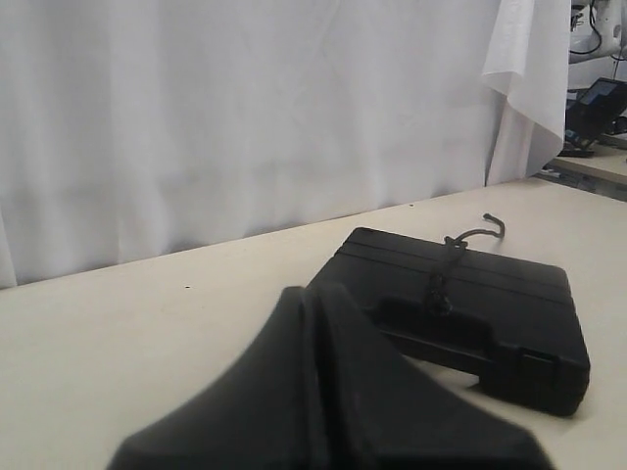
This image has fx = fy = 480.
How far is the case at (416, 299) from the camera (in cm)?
46.4
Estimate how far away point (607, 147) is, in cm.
175.5
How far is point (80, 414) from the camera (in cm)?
41.0
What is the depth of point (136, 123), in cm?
64.2
